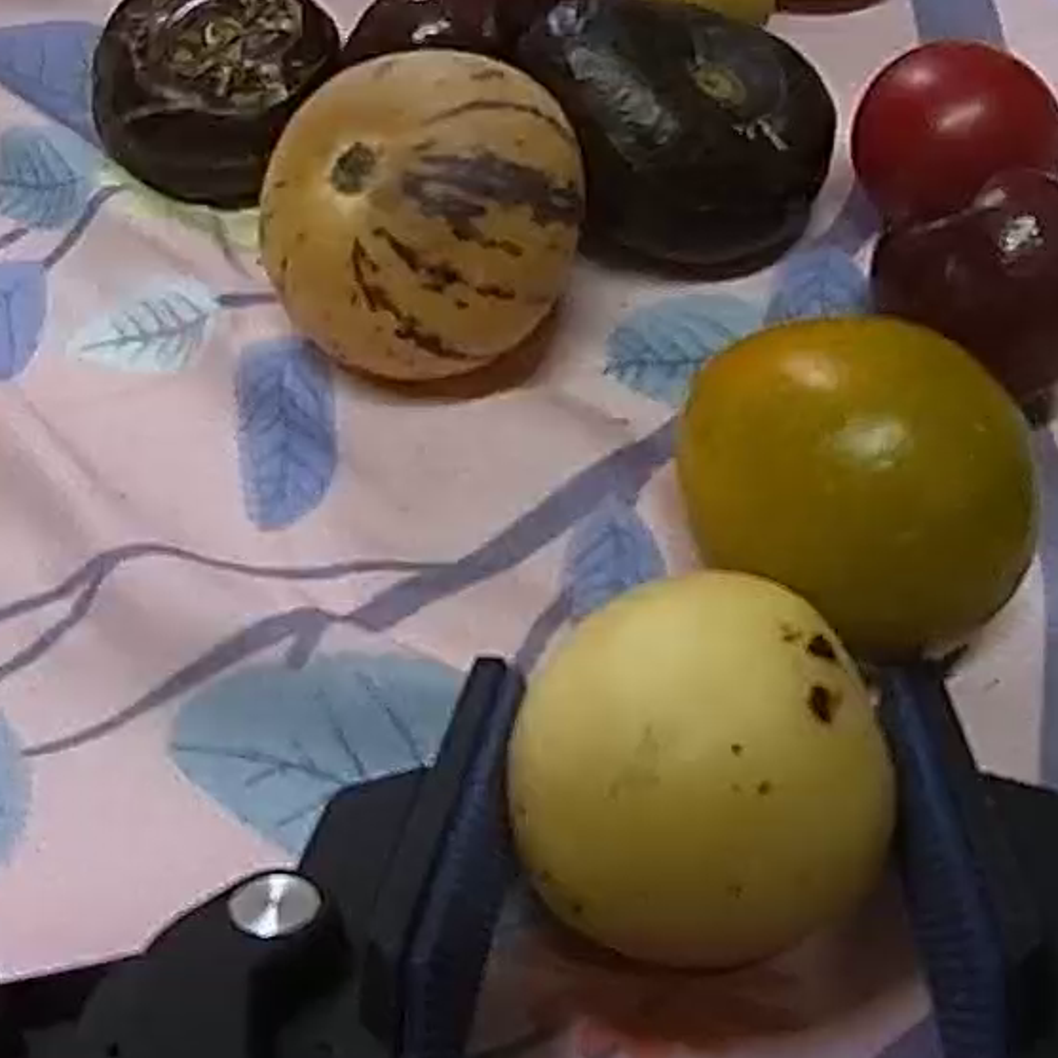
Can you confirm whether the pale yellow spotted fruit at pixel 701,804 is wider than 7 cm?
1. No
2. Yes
1
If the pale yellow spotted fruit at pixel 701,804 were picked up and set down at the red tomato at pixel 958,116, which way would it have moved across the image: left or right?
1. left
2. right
2
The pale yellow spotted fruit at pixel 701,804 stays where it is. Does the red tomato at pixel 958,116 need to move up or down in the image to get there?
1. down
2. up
1
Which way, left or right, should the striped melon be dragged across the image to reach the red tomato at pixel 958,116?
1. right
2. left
1
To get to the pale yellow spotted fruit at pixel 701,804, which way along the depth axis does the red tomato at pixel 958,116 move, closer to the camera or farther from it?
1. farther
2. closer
2
